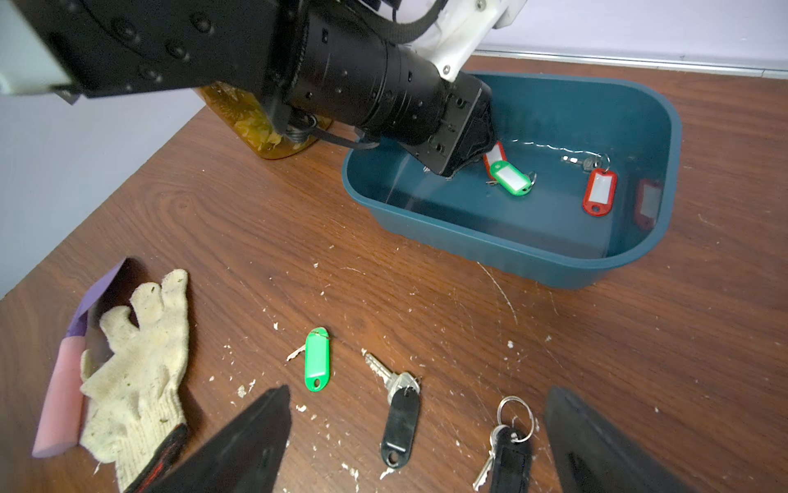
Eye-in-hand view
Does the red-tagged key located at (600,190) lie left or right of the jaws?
From what I can see, right.
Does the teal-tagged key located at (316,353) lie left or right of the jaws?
From what I can see, left.
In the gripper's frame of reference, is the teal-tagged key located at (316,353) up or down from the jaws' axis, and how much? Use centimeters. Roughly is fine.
Move the gripper 10 cm down.
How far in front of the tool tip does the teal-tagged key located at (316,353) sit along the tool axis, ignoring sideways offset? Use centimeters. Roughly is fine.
Roughly 12 cm.
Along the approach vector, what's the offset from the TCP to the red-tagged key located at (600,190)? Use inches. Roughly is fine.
7 in ahead.
